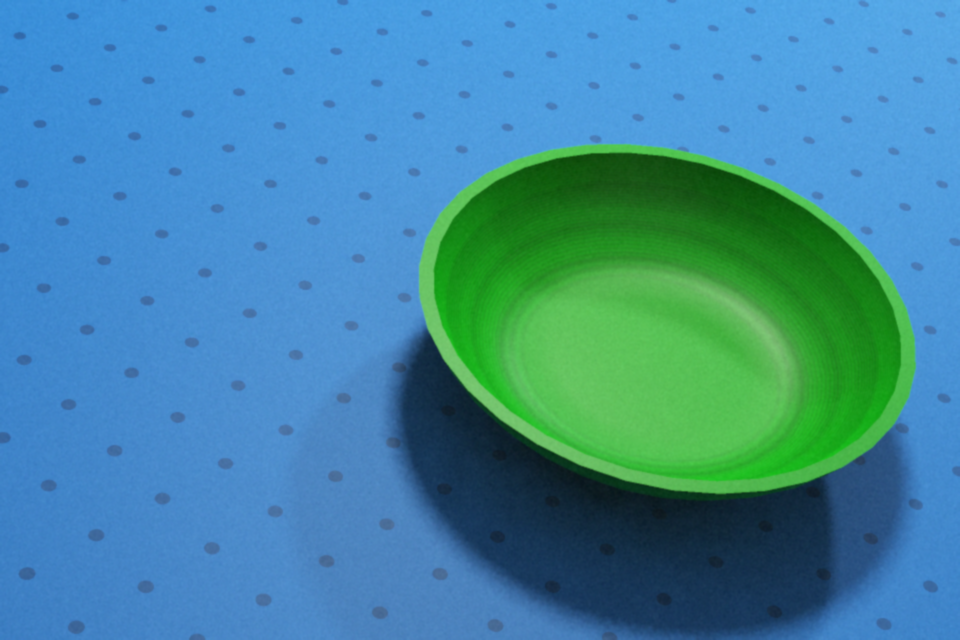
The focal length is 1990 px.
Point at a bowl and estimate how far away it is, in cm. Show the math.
Position in the image: (666, 321)
Endpoints: (419, 272), (914, 374)
Size in pixels = sqrt((914 - 419)^2 + (374 - 272)^2) = 505 px
Actual size ≈ 10.1 cm
Distance = focal length * actual size / size in pixels = 1990 * 10.1 / 505 = 39.8 cm
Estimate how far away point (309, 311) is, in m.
0.42
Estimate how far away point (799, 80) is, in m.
0.50
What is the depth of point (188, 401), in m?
0.39
